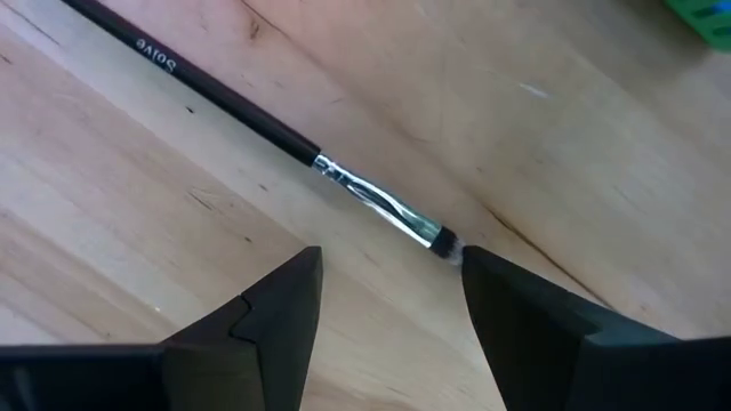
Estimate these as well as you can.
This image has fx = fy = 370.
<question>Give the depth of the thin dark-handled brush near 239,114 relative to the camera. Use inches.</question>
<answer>4.0 in</answer>
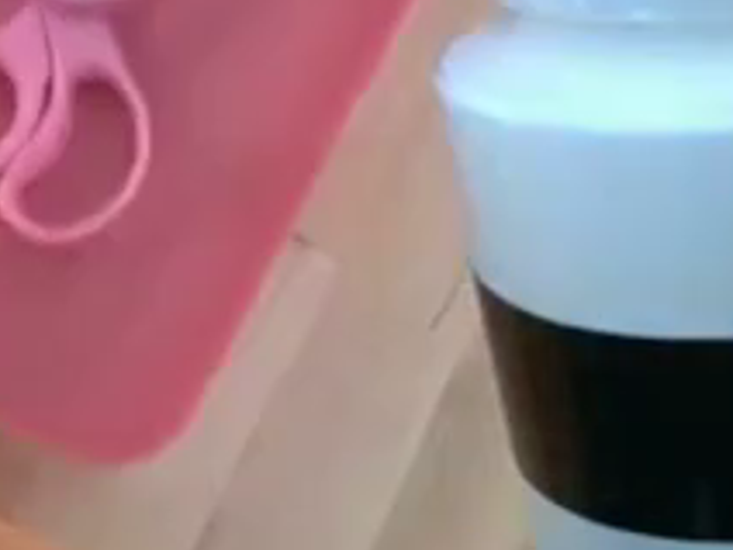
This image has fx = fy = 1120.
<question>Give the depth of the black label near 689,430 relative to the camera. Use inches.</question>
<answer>2.4 in</answer>
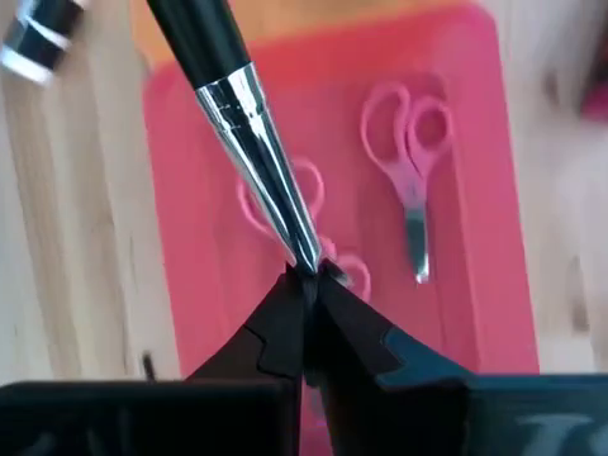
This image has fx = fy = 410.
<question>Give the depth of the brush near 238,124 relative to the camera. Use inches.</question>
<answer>3.1 in</answer>
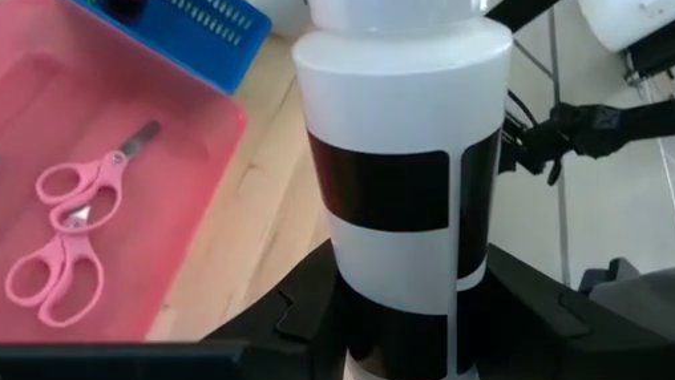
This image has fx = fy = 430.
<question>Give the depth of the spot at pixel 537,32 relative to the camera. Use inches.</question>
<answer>122.8 in</answer>
